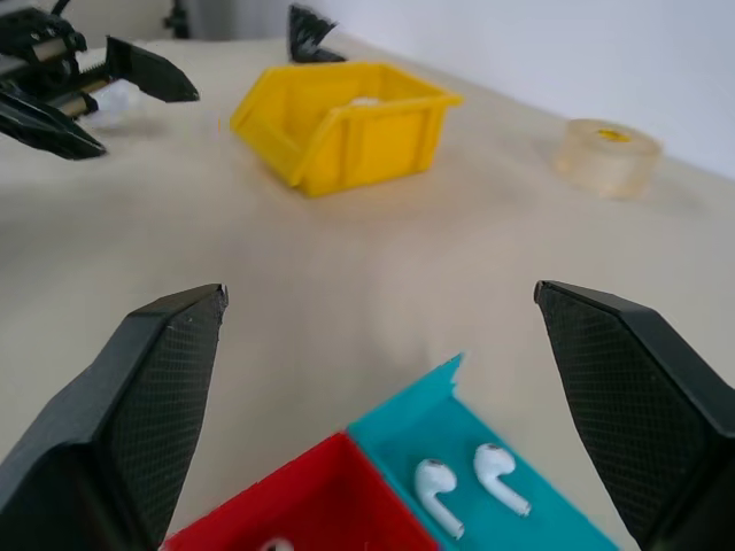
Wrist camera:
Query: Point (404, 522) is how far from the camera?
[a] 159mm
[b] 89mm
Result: [a] 159mm
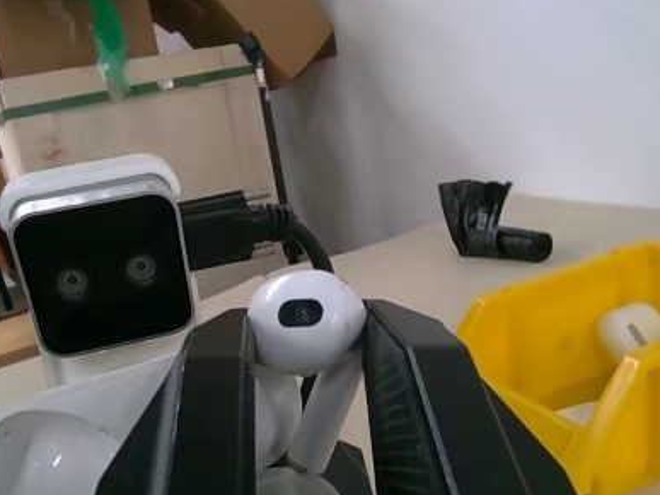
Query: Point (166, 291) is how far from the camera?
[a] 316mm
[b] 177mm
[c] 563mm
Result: [b] 177mm
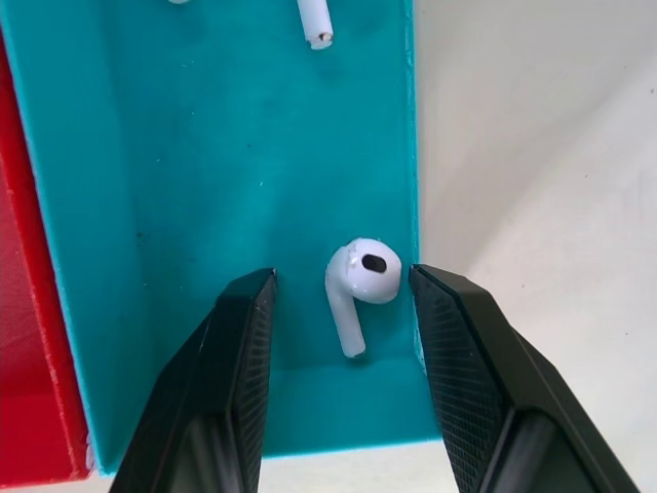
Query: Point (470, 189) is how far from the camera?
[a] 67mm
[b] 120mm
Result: [b] 120mm
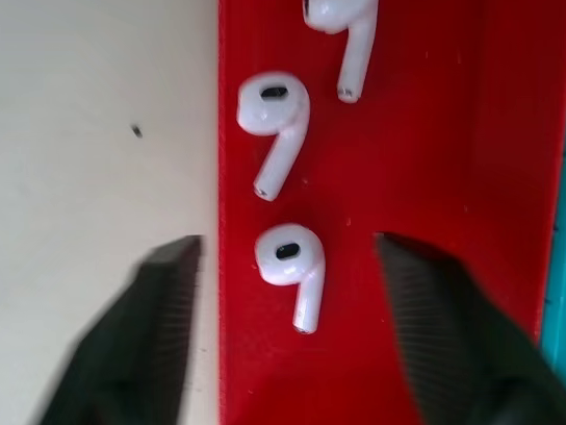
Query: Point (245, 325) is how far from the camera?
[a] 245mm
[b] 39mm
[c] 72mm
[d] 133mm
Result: [d] 133mm
